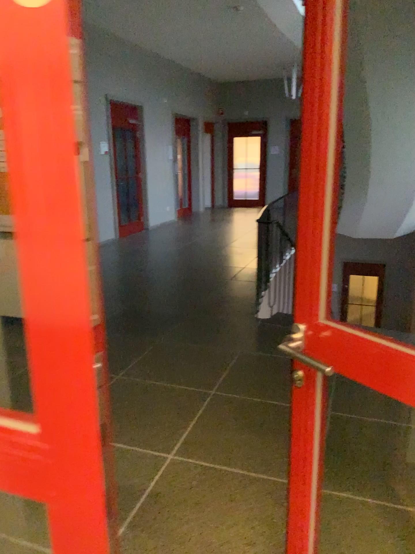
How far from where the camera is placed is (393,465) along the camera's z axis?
7.25ft

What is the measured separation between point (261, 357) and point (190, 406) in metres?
0.89

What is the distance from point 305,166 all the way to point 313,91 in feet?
0.49

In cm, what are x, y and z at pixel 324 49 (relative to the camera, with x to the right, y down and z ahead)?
(23, -44, 91)

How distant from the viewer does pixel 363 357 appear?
90cm

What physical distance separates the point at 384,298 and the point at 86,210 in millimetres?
1706

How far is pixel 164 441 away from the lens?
2.39 m

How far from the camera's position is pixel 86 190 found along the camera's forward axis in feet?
1.83

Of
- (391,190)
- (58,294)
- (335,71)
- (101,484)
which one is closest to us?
(58,294)

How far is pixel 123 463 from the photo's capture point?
7.18ft

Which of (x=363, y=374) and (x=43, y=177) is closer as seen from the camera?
(x=43, y=177)

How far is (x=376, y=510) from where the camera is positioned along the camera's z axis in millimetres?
1931

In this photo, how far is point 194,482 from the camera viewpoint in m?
2.10

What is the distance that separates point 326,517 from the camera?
6.22 feet

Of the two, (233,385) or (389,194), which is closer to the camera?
(389,194)

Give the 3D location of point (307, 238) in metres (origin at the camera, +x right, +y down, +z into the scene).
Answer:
(0.22, -0.07, 1.00)

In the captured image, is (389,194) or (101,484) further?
(389,194)

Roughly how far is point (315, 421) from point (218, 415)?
161 cm

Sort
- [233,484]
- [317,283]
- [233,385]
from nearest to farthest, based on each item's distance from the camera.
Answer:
1. [317,283]
2. [233,484]
3. [233,385]

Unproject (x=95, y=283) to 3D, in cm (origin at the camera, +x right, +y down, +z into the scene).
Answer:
(-13, 1, 54)

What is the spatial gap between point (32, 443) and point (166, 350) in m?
2.97

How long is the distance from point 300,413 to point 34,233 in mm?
833

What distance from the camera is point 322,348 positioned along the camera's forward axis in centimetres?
98
